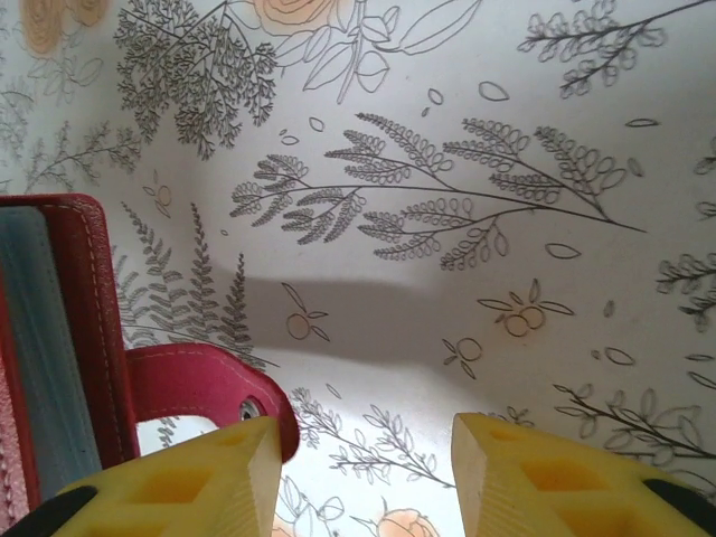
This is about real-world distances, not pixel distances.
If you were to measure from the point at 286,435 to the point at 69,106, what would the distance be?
0.175 m

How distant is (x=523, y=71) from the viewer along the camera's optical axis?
0.295 ft

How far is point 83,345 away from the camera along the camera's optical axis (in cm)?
9.0

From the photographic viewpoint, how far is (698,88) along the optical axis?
7.5 cm

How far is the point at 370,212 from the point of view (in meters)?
0.113

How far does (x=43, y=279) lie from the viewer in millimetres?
83

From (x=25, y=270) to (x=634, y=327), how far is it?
0.384ft

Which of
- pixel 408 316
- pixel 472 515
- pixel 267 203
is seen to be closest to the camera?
pixel 472 515

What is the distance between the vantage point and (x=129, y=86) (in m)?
0.162

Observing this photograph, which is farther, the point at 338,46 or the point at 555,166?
the point at 338,46

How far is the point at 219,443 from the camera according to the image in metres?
0.077

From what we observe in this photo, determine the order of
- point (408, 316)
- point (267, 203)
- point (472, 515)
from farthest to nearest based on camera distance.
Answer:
point (267, 203)
point (408, 316)
point (472, 515)

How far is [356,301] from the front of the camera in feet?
0.388

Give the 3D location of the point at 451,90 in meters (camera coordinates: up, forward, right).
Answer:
(0.040, 0.098, 0.020)

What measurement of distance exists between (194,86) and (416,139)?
0.084 metres

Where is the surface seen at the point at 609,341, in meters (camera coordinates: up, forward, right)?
(-0.015, 0.087, 0.050)

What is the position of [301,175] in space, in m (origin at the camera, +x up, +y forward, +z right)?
(0.026, 0.123, -0.017)

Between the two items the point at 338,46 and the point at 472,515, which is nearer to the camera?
the point at 472,515

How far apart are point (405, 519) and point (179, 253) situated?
11.4cm

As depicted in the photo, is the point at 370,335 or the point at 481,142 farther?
the point at 370,335

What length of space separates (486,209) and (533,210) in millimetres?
10

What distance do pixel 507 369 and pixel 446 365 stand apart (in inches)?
0.57

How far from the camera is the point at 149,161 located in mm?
161
